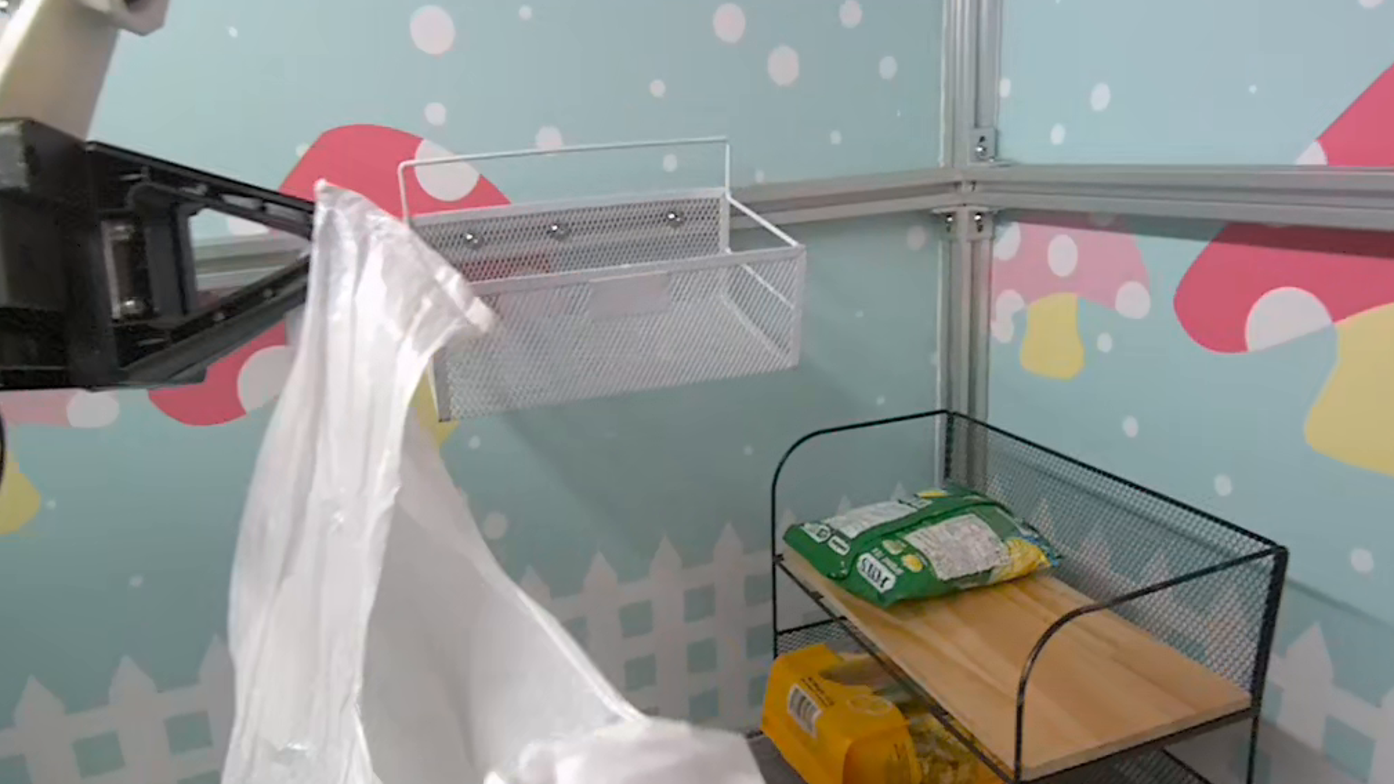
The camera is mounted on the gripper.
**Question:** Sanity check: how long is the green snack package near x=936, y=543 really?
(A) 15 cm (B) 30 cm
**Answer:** (A)

